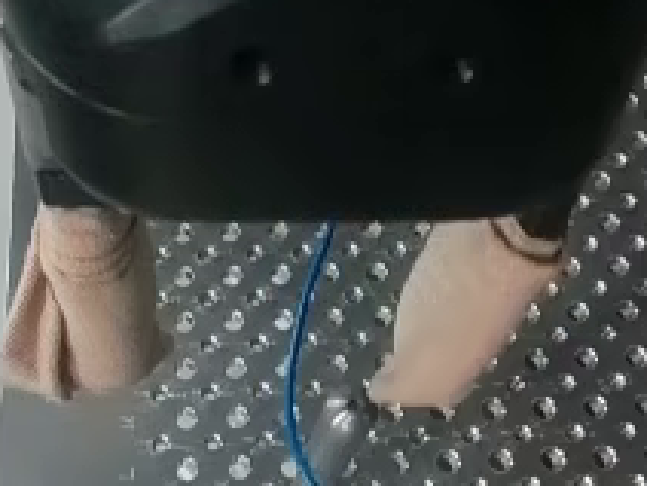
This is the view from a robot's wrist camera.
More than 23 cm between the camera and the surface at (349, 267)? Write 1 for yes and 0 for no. 1
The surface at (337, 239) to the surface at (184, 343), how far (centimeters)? 7.9 cm
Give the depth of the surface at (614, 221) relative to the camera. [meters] 0.412 m
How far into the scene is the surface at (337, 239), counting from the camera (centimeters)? 39.3 cm
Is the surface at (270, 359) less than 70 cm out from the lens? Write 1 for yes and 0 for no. 1
